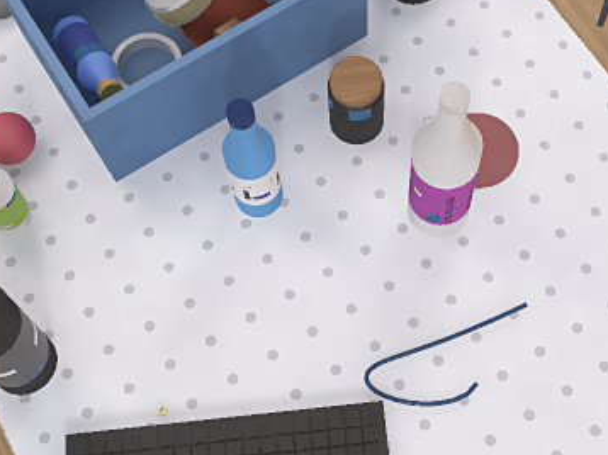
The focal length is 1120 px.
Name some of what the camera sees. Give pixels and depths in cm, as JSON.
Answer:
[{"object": "bottle", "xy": [252, 162], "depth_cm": 125.0}]

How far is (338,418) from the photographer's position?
127.9cm

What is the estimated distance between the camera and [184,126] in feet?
4.58

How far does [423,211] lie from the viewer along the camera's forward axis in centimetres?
130.9

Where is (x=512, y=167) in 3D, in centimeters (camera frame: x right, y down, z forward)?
(26.0, -7.5, 139.2)

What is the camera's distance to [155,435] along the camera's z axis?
50.56 inches

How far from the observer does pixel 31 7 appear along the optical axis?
4.748 feet

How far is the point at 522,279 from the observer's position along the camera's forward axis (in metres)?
1.34

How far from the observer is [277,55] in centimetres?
138.1

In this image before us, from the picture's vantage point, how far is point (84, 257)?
1.38 meters
